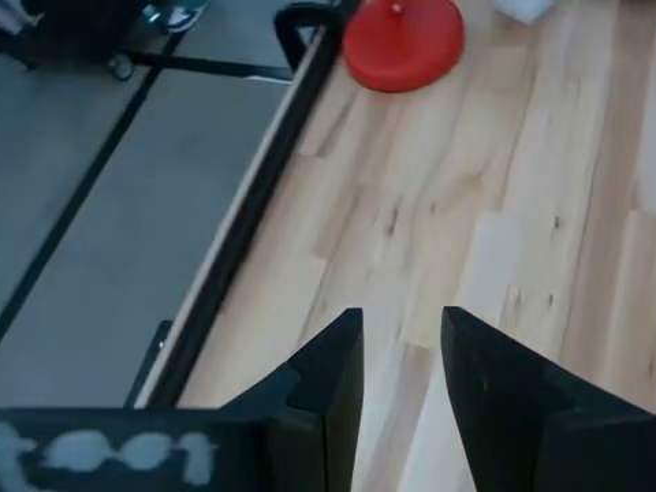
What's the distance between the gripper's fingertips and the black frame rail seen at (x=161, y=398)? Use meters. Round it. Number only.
0.40
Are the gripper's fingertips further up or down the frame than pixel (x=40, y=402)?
up
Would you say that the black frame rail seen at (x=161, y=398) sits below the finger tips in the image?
yes
